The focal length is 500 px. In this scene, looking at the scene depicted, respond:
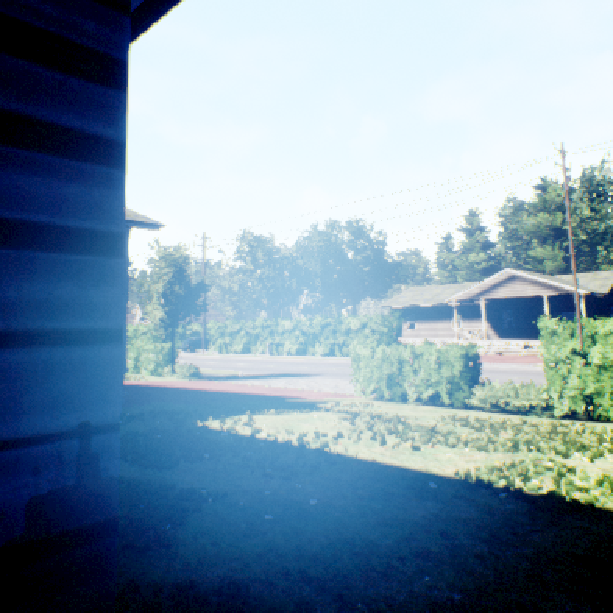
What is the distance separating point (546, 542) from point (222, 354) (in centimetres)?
4460

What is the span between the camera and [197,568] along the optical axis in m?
3.68

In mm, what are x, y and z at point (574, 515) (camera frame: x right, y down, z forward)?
(2298, 1768, 4483)

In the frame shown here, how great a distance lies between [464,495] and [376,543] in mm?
1440

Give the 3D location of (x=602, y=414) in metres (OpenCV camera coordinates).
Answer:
(7.08, 2.52, 12.27)

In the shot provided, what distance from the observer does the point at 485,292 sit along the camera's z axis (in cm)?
4126

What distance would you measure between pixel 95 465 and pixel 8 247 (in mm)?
553

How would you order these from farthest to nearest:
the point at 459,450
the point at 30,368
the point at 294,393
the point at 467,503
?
1. the point at 294,393
2. the point at 459,450
3. the point at 467,503
4. the point at 30,368

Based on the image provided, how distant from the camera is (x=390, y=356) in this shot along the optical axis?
16.1 meters

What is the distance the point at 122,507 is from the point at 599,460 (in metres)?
5.65

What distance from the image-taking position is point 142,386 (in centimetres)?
1873

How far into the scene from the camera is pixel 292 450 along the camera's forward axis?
692 centimetres

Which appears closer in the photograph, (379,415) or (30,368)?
(30,368)

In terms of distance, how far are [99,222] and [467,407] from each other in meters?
15.0

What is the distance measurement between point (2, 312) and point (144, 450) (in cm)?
642

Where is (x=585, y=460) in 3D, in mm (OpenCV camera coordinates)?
(3434, 1870, 6372)

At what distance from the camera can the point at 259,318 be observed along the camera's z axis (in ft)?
153

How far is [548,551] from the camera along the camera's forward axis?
3.82m

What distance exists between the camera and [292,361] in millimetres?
37945

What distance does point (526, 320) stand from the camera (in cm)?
4393

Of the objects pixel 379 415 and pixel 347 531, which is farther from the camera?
pixel 379 415

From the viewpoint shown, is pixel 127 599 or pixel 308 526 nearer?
pixel 127 599

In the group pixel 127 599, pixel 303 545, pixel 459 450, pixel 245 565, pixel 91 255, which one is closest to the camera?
pixel 91 255
